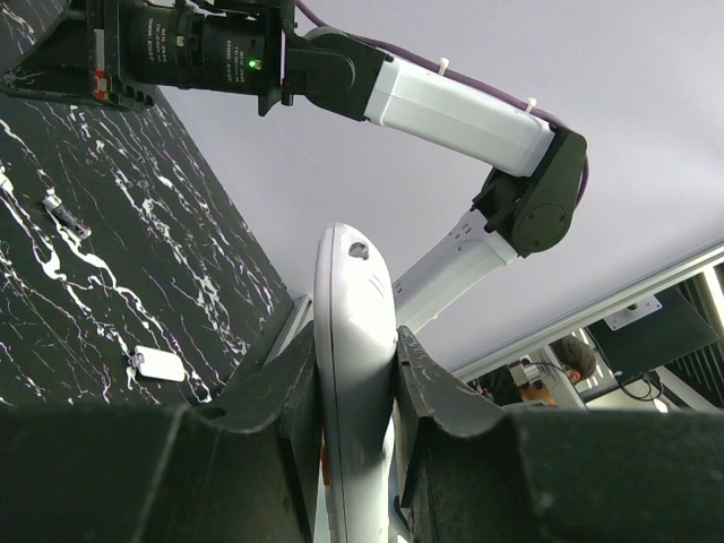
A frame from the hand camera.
From this vantage point, how far off is the surface at [137, 66] in mm?
Approximately 331 mm.
Give the 3D distance separating the surface at [356, 103] and the surface at [626, 35]. I need it in mm.
Somewhere around 617 mm.
Could you work out the distance between the surface at [112, 356] and the surface at [213, 429] in mm?
Around 361 mm.
Depth to the surface at [213, 429], please. I need it in mm.
Close to 41 mm.
Guess how far the surface at [350, 41] is from the lens. I need it in mm.
Roughly 338 mm from the viewpoint.
Compute the norm of the vector from the surface at [350, 41] to the surface at [137, 66]. I need it in mm.
Best guess: 163 mm.
How far is the surface at [622, 382] from me, looking through this camera in mm?
Maybe 936 mm.
Depth estimate for the surface at [112, 356], please. I need it in mm.
Close to 346 mm.
